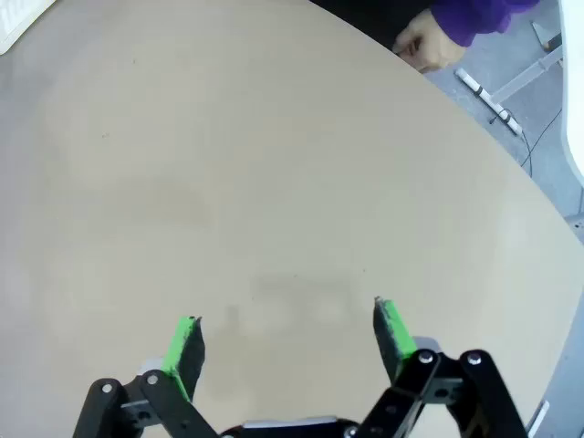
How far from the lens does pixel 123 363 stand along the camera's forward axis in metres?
0.233

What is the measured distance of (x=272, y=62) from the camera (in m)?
0.290

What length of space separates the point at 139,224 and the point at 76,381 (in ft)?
0.510

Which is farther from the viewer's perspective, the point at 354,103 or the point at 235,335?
the point at 354,103

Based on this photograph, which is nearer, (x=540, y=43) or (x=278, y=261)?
(x=278, y=261)

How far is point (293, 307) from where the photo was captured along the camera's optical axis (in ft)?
0.857

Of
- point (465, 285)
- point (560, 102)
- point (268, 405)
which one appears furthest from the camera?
point (560, 102)

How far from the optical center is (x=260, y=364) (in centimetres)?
25.1

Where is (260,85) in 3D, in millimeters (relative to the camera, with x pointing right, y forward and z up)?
(-27, 284, 131)

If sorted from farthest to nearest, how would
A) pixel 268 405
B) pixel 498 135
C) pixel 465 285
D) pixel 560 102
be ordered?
1. pixel 560 102
2. pixel 498 135
3. pixel 465 285
4. pixel 268 405

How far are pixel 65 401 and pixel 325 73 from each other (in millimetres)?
399

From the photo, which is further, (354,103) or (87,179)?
(354,103)

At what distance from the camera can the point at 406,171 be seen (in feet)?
0.968

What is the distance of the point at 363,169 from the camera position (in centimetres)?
28.8

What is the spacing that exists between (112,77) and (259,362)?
0.296 metres

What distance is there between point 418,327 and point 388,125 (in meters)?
0.193

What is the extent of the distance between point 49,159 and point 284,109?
0.227 meters

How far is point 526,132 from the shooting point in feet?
4.008

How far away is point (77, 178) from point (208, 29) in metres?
0.194

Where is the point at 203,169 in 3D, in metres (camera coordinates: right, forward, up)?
(-0.073, 0.266, 0.048)

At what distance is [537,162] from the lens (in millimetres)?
1204

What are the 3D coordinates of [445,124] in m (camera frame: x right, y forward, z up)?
(0.167, 0.312, 0.109)

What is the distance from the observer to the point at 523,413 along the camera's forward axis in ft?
0.927
